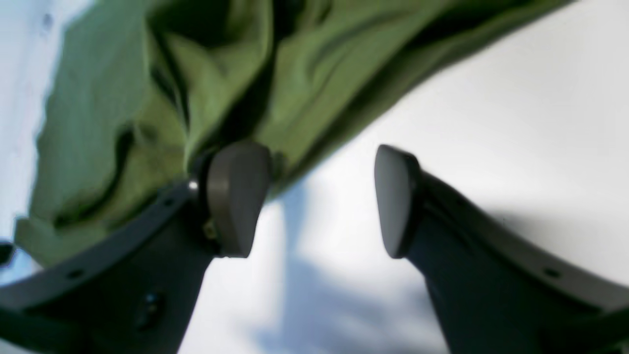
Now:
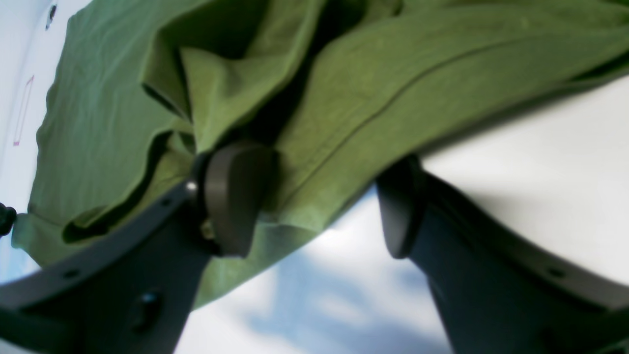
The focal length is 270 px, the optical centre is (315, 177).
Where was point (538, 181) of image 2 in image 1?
[411, 131]
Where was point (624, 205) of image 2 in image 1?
[472, 141]
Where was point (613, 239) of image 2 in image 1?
[465, 170]
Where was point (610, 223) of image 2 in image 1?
[462, 158]
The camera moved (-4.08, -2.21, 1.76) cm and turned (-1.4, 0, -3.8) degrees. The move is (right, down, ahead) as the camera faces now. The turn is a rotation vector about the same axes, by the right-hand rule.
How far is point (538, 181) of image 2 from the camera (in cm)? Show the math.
In image 1: (411, 131)
Lens distortion: small
Without the rotation = (411, 131) rotated by (1.4, 0, 3.8) degrees = (414, 131)
Shift in x = 414 - 538 = -124 px
Pixels from centre = 414 - 315 = 99 px
Depth = (focal length · move right - pixels from centre · move ahead) / shift = (270 · (-4.08) - 99 · 1.76) / (-124) = (-1101.6 - 174.24) / (-124) = -1275.84 / (-124) = 10.3 cm
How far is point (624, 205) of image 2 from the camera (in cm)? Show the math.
In image 1: (472, 141)
Lens distortion: too large to triangulate
Depth ≈ 8.8 cm
